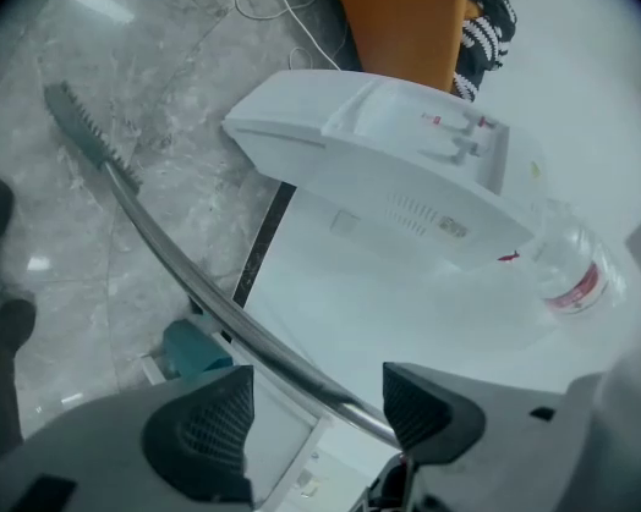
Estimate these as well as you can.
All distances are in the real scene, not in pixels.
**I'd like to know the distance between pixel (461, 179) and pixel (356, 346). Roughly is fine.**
70 cm

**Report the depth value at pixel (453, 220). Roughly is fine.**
34 cm

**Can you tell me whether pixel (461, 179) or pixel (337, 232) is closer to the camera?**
pixel (461, 179)

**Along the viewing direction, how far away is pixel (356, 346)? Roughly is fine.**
72 cm

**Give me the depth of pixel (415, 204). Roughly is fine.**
38 cm

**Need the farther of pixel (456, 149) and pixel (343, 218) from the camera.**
pixel (343, 218)

